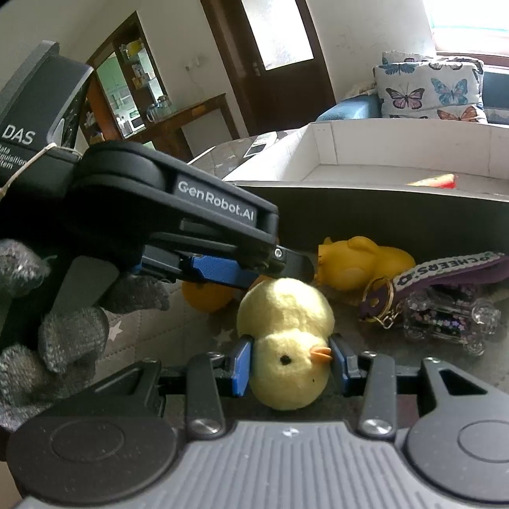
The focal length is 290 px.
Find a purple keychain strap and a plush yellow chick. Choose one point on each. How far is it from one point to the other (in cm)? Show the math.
Purple keychain strap: pixel (487, 267), depth ≈ 14.7 cm
Plush yellow chick: pixel (287, 315), depth ≈ 13.3 cm
Gap in the image plane ≈ 12.2 cm
Depth gap = 14.7 - 13.3 = 1.4 cm
Total distance = √(gap in the image plane² + depth gap²) = √(12.2² + 1.4²) = 12.3 cm
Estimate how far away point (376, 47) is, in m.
1.430
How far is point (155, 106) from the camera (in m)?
2.198
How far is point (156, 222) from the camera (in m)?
0.098
